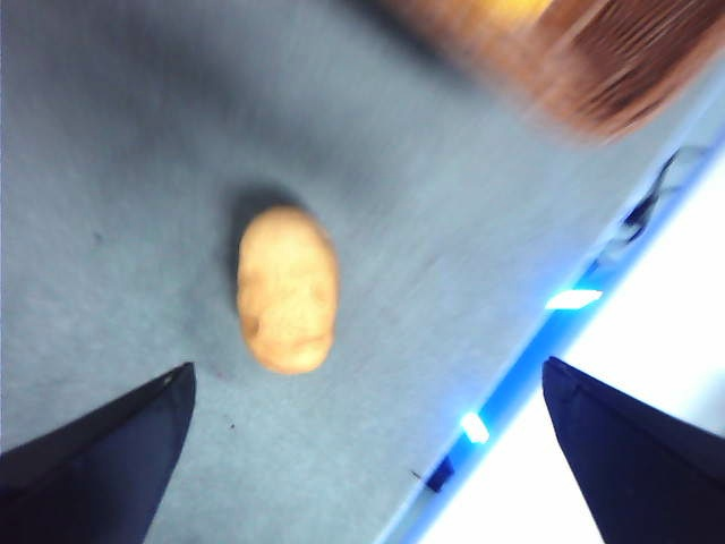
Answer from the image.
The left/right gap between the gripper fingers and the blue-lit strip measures 113 mm to the right.
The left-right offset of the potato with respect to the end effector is 48 mm to the left.
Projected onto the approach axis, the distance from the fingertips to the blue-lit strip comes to 199 mm.
